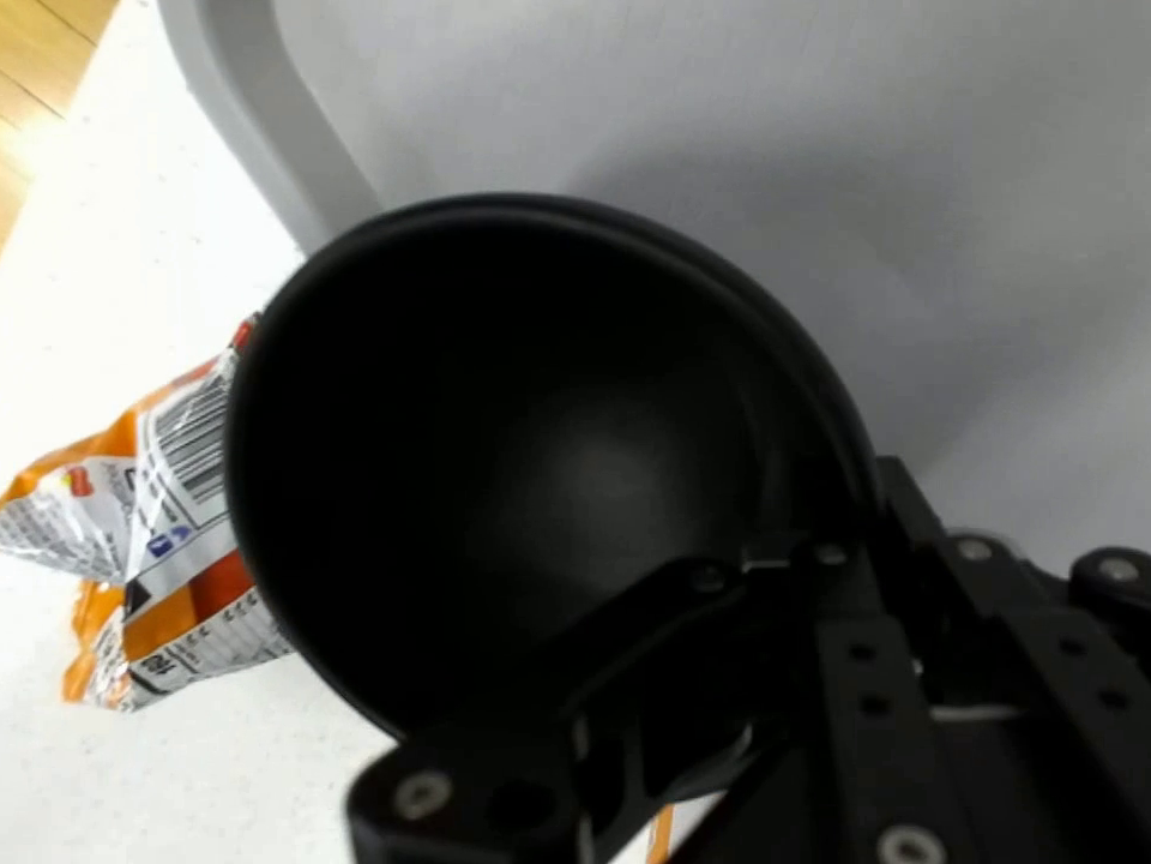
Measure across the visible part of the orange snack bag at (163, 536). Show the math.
Physical size ≈ 8.5 cm
Edges: (95, 434), (250, 666)
Size in pixels = √((250 - 95)² + (666 - 434)²) = 279 px
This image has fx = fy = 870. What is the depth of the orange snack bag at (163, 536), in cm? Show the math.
Depth = focal length × physical size / size in pixels = 870 × 8.5 / 279 = 26.5 cm
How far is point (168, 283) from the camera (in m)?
0.262
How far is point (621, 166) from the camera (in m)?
0.228
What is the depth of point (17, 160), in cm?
118.1
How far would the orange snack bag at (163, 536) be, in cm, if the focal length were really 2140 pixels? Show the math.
Depth = focal length × physical size / size in pixels = 2140 × 8.5 / 279 = 65.2 cm
